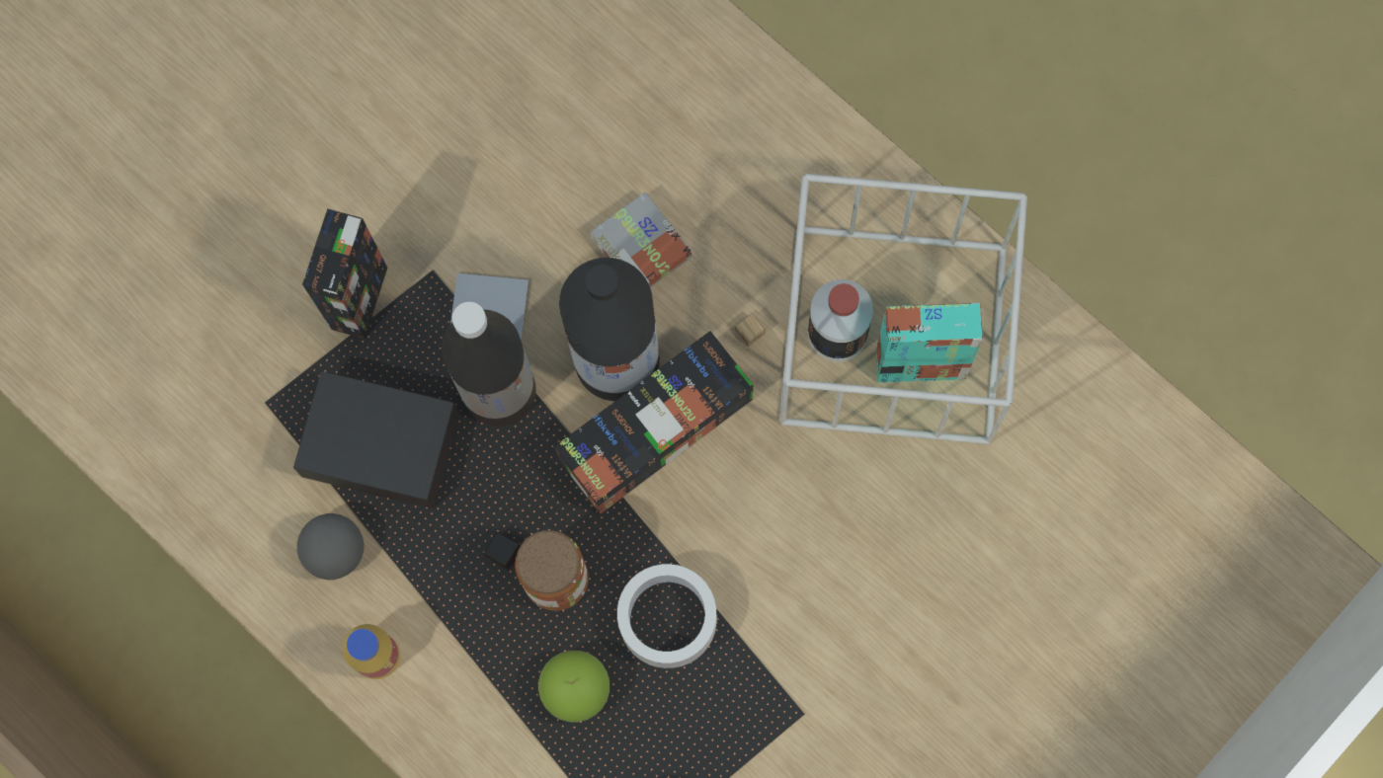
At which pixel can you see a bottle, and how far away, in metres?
(840, 320), 2.390 metres

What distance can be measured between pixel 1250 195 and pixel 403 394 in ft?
4.18

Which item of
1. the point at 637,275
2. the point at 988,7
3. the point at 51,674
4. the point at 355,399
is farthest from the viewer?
the point at 988,7

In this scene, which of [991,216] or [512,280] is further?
[991,216]

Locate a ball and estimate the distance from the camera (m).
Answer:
(330,546), 2.401 m

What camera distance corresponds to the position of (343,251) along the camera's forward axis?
7.697 ft

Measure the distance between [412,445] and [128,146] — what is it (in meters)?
0.46

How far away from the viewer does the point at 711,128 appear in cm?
256.0

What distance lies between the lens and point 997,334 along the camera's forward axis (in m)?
2.50

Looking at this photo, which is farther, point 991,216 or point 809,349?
point 991,216

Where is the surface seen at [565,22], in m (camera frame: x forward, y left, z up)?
(2.589, 0.134, 0.391)

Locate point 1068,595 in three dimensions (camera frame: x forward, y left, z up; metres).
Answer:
(2.445, -0.380, -0.208)

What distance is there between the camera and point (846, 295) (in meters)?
2.37

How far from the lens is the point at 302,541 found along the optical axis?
241.2cm

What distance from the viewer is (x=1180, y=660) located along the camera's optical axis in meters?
2.43

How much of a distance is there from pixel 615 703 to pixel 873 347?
17.77 inches

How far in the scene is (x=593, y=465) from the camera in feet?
7.90

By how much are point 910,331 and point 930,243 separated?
0.716ft

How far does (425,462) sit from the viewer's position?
2429mm
